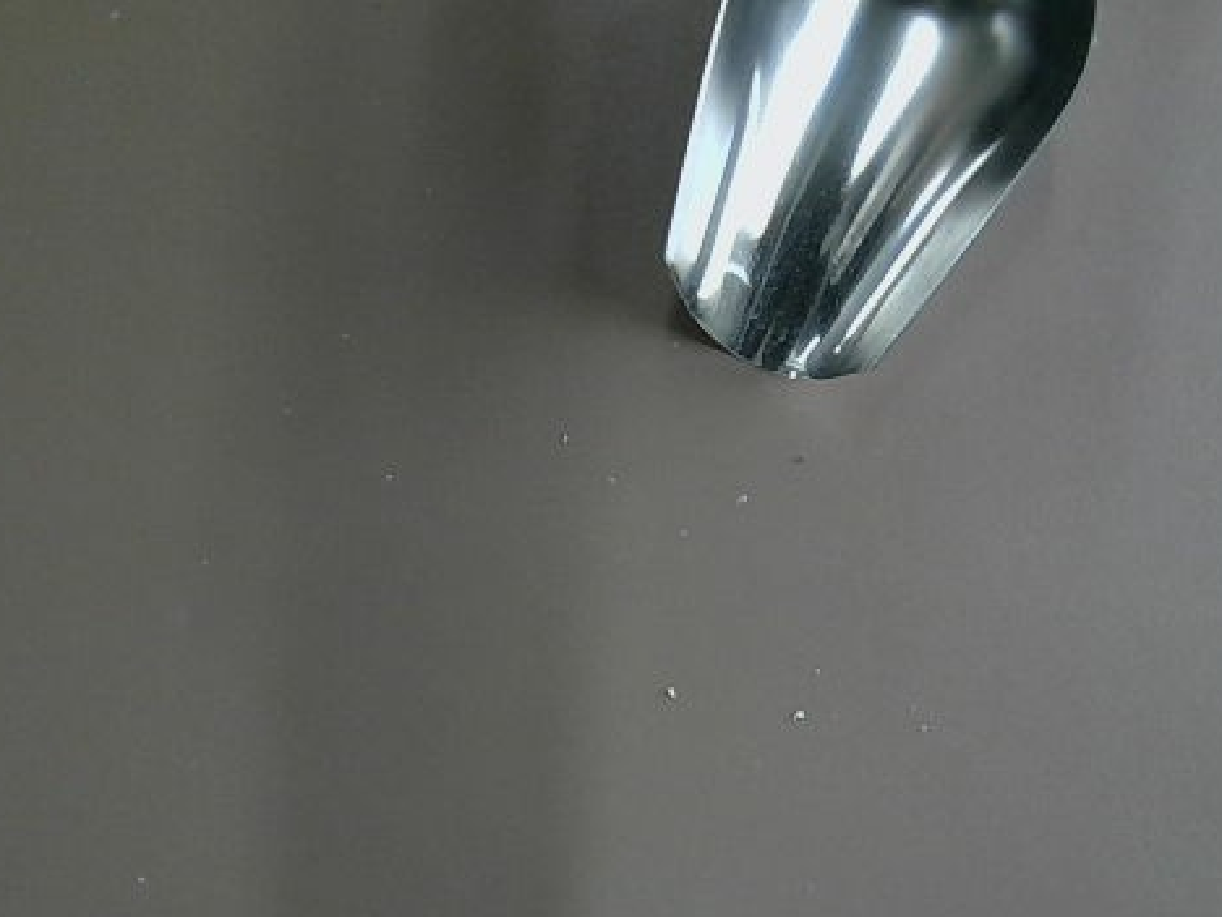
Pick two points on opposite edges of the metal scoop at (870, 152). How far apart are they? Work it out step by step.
Real span ≈ 8.9 cm
Edges: (693, 113), (1014, 184)
Span in the image = √((1014 − 693)² + (184 − 113)²) = 329 px
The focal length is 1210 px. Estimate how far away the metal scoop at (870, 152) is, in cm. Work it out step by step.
Depth = focal length × real span / span in the image = 1210 × 8.9 / 329 = 32.7 cm
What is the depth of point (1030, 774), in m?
0.367
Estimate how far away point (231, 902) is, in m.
0.369
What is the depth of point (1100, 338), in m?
0.360
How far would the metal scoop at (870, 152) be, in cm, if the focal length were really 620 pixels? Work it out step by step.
Depth = focal length × real span / span in the image = 620 × 8.9 / 329 = 16.8 cm
